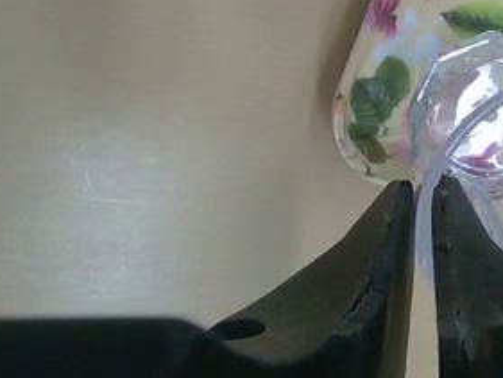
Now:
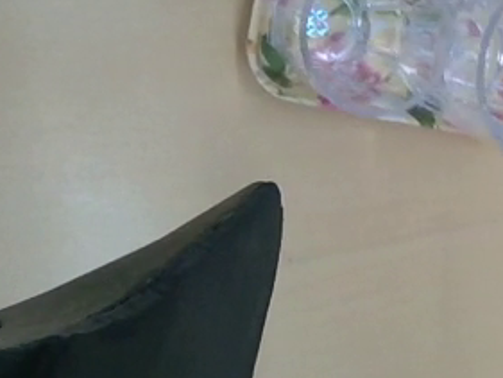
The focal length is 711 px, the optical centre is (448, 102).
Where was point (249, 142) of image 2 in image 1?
[309, 222]
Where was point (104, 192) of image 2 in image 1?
[92, 273]
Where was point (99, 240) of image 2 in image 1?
hidden
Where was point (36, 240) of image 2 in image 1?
out of view
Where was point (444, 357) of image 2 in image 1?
out of view
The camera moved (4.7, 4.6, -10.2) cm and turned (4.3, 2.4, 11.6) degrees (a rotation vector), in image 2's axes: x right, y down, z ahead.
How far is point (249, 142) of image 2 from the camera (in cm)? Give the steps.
Match in image 1: (309, 222)
Lens distortion: small
Corrected for the turn = (309, 222) rotated by (-4.3, -2.4, -11.6) degrees = (309, 308)
Disparity in y = 308 − 142 = 166 px
Pixels from centre = 308 − 102 = 206 px
Depth = (focal length × move down − pixels from centre × move ahead) / disparity = (711 × 4.6 − 206 × (-10.2)) / 166 = (3270.6 − (-2101.2)) / 166 = 5371.8 / 166 = 32.4 cm
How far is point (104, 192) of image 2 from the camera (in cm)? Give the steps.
Match in image 1: (92, 273)
Lens distortion: small
Corrected for the turn = (92, 273) rotated by (-4.3, -2.4, -11.6) degrees = (94, 410)
Disparity in y = 410 − 192 = 218 px
Pixels from centre = 410 − 102 = 308 px
Depth = (focal length × move down − pixels from centre × move ahead) / disparity = (711 × 4.6 − 308 × (-10.2)) / 218 = (3270.6 − (-3141.6)) / 218 = 6412.2 / 218 = 29.4 cm
